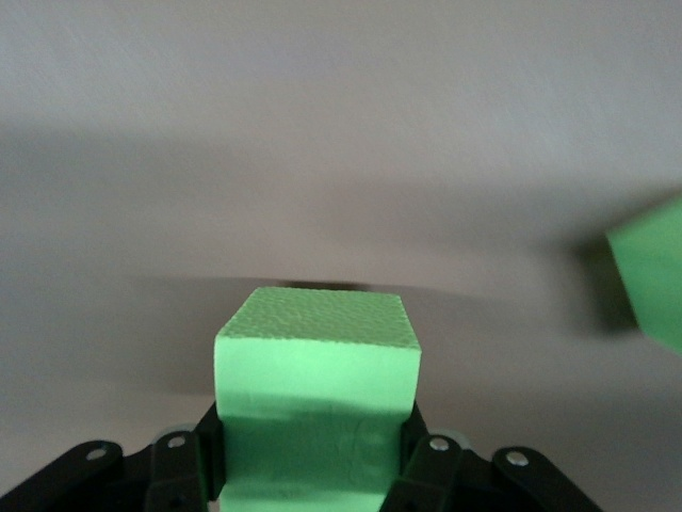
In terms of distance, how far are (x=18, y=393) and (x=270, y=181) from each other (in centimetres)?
16.1

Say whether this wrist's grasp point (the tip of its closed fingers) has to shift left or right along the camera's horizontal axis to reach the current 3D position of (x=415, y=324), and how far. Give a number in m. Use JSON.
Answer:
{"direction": "right", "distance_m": 0.045}

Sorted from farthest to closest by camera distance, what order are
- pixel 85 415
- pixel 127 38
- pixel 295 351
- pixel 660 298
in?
pixel 85 415, pixel 660 298, pixel 127 38, pixel 295 351

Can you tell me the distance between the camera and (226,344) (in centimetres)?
12.0

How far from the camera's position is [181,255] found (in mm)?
186

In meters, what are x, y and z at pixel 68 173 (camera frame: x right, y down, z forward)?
(-0.116, -0.037, 0.173)

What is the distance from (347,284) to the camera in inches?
7.71

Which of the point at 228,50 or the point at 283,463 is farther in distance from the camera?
the point at 228,50

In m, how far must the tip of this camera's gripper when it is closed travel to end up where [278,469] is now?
0.039

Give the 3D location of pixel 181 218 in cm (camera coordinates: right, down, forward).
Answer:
(-7.2, -1.9, 18.2)

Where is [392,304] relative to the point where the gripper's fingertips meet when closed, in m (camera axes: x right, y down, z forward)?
(0.030, -0.044, 0.004)

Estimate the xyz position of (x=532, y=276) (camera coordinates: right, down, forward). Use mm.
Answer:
(92, 8, 202)

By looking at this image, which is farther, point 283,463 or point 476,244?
point 476,244

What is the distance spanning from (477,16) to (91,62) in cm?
15.6

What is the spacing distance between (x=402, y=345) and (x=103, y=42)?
0.161m

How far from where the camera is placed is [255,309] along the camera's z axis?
5.78 inches

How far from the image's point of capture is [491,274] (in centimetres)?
20.0

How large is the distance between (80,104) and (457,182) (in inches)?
6.37

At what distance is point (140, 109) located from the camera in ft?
0.551

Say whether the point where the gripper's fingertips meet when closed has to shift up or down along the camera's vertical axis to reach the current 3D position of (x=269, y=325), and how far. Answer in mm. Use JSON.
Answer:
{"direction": "up", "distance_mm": 42}

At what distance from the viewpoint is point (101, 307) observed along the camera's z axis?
0.190 metres

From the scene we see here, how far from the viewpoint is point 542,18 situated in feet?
0.556

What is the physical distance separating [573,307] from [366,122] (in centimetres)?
13.9

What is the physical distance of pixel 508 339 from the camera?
0.211m

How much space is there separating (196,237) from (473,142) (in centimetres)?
13.0

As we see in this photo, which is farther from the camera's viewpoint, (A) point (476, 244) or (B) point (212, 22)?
(A) point (476, 244)

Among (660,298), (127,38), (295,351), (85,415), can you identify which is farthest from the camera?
(85,415)
